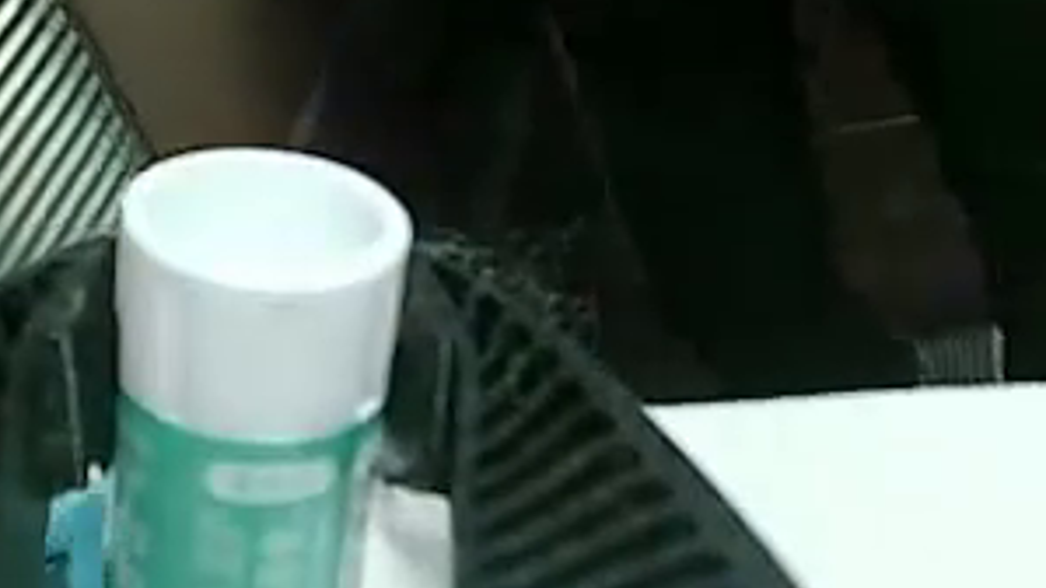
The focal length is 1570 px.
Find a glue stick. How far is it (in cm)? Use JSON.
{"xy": [257, 260], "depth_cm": 11.9}
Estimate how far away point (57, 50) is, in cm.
110.6
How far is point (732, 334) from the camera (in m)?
1.106
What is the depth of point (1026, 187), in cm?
95.9
